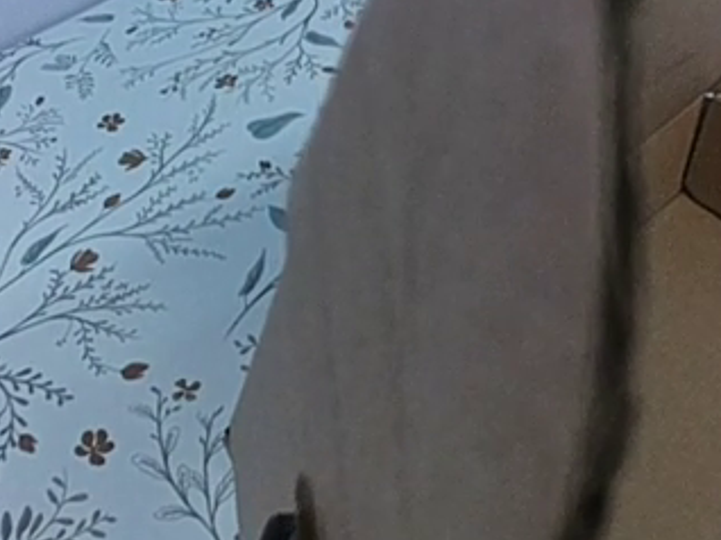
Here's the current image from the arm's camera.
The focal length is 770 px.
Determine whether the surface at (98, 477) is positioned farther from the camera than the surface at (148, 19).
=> No.
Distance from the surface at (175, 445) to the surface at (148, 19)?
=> 33.0cm.
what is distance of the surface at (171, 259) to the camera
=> 36.6cm.
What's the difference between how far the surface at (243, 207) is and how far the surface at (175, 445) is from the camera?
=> 8.3cm.
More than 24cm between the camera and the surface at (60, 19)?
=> Yes.
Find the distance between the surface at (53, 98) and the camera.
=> 45.5cm.
